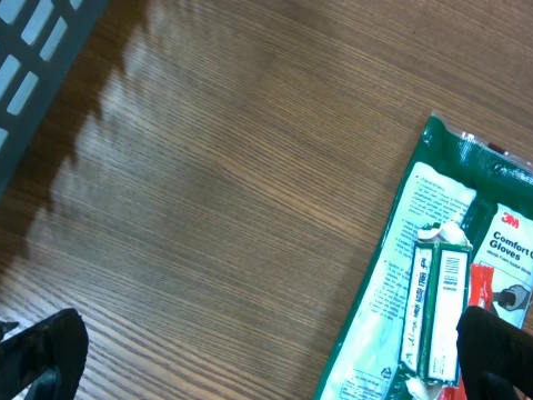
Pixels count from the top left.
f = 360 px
Along the tool axis, the pack @ 471,187 sits beyond the tool tip by 7.2 inches.
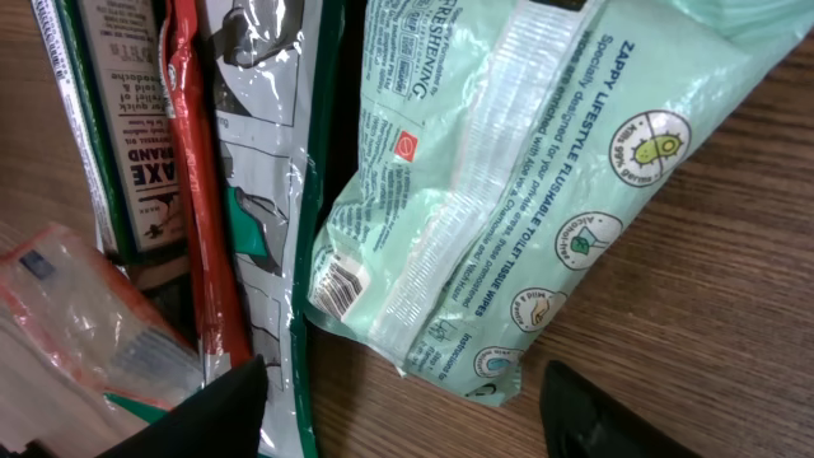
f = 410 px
Along the tool axis, the barcode strip @ 340,288 sits beyond the tool tip by 1.1 inches.
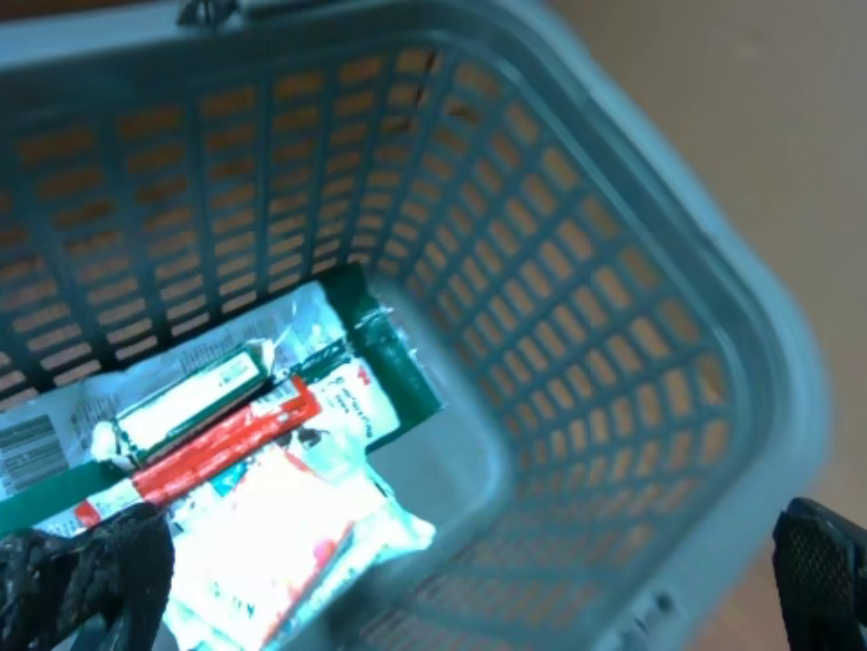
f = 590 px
Along the tool axis, the basket @ 152,169 sits beyond the tool tip by 8.0 inches.
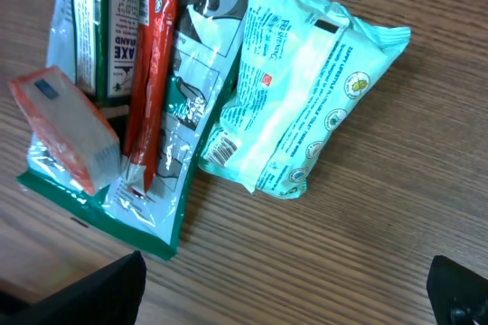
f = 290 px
Along the tool axis, the barcode strip @ 223,149 sits beyond the tool tip by 3.5 inches.
